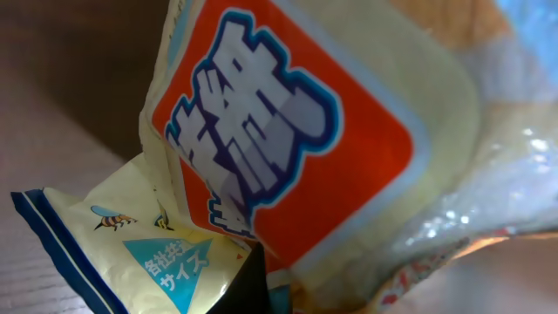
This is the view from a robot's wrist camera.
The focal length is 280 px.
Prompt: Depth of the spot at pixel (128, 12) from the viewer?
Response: Roughly 16.9 cm

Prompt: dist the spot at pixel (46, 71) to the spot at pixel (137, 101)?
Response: Roughly 4.6 cm

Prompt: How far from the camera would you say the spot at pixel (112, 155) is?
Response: Roughly 17.1 cm

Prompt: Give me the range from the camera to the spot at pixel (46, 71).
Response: Roughly 15.3 cm

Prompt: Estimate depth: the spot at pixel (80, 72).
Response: Roughly 16.0 cm

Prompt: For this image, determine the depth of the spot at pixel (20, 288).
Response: Roughly 15.6 cm

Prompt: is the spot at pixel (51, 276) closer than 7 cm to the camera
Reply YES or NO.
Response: NO

